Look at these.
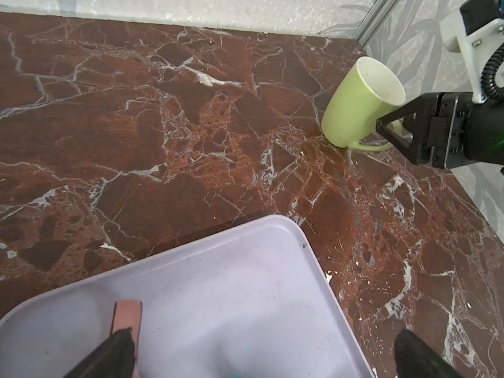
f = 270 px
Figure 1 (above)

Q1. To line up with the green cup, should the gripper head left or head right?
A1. right

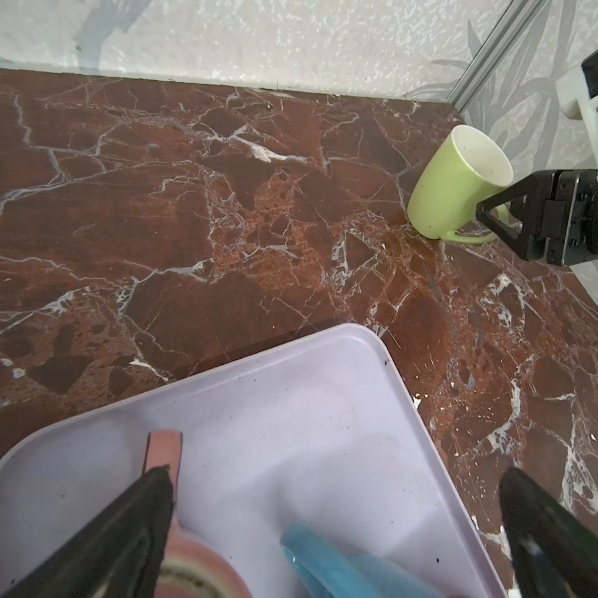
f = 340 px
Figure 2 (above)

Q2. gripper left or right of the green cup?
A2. left

